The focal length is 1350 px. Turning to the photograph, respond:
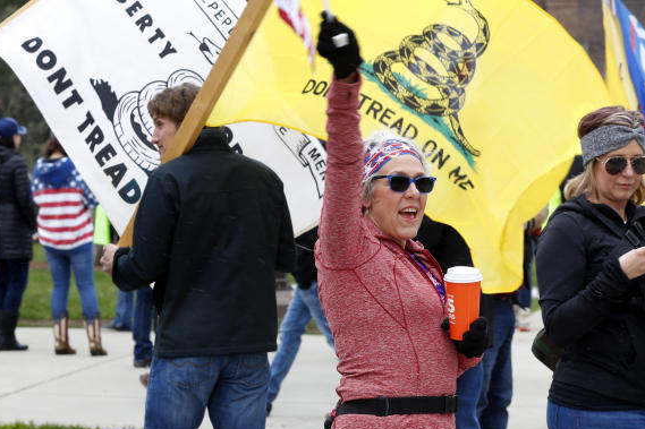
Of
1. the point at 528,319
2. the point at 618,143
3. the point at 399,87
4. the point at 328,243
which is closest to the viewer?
the point at 328,243

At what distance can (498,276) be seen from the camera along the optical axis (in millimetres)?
5035

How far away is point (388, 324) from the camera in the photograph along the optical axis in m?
3.69

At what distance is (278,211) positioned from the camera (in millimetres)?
5010

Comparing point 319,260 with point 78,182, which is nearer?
point 319,260

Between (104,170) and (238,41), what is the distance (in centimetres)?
146

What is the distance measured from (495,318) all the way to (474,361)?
104 inches

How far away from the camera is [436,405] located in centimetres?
370

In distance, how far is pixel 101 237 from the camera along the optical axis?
1302cm

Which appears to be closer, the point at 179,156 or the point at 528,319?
the point at 179,156

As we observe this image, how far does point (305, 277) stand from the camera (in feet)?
22.6

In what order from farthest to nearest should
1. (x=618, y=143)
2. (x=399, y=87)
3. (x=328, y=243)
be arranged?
(x=399, y=87), (x=618, y=143), (x=328, y=243)

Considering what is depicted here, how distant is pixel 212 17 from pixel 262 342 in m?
2.00

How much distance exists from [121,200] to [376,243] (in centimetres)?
247

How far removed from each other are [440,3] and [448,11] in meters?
0.05

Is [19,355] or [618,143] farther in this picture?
[19,355]

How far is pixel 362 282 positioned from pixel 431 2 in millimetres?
2034

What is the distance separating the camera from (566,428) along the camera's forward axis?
423cm

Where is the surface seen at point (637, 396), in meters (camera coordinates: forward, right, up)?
(4.12, 0.97, -0.56)

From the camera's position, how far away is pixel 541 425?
29.3 feet

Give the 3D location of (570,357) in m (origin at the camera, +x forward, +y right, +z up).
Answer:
(4.27, 0.79, -0.45)

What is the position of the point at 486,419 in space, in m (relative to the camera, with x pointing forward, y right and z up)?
(6.72, 0.82, -1.03)

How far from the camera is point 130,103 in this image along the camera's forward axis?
6143 millimetres
